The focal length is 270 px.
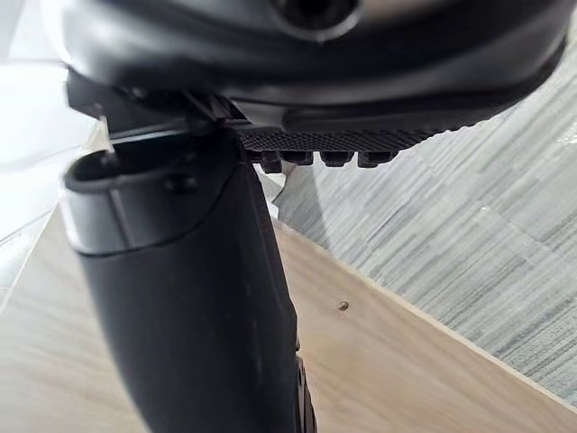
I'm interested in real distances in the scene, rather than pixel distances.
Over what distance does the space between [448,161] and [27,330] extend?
1.295 metres

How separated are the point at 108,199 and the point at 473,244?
0.999 meters

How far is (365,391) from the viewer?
0.702ft

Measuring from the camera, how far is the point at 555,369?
1.849ft

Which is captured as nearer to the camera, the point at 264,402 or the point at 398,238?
the point at 264,402

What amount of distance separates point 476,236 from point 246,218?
0.986 m

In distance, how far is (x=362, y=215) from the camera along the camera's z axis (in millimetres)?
1436

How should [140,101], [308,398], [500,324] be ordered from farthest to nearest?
[500,324], [308,398], [140,101]

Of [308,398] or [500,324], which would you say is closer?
[308,398]

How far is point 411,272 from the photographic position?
3.235 ft

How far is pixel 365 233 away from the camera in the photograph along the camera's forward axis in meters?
1.330

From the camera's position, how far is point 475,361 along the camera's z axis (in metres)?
0.229

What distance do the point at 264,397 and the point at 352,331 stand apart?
0.142 metres

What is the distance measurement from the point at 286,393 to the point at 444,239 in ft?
3.320

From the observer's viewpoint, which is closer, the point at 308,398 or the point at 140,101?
the point at 140,101

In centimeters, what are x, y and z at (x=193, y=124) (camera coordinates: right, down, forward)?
(-2.1, -2.0, 5.7)

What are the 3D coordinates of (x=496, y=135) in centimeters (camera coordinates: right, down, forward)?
(74.2, -31.3, 99.3)

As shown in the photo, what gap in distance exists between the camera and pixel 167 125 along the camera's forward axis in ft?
0.183

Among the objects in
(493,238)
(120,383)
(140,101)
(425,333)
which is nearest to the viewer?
(140,101)

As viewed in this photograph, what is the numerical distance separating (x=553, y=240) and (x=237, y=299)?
36.03 inches

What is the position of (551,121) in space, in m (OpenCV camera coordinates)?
(0.807, -0.313, 0.838)

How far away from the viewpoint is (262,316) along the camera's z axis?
66mm

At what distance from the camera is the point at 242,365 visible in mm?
61
